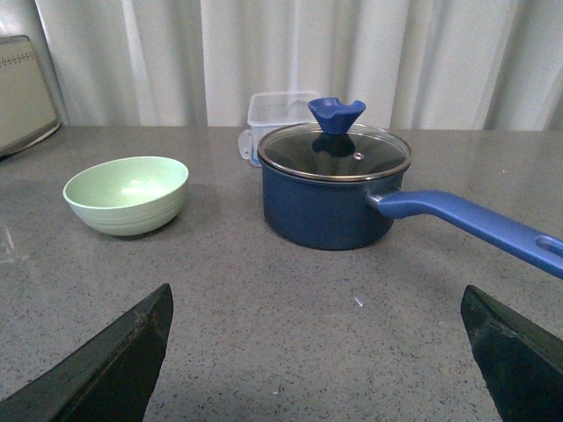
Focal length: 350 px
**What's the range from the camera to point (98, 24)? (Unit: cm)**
It's roughly 67.2 centimetres from the lens.

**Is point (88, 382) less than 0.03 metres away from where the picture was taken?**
no

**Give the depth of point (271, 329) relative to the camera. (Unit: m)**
Approximately 0.286 metres.

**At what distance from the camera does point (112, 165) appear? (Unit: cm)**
Somewhere near 44.1 centimetres.

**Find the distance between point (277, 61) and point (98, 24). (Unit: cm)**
Around 35.2 centimetres.

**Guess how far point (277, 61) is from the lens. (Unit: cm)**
70.3 centimetres, roughly.

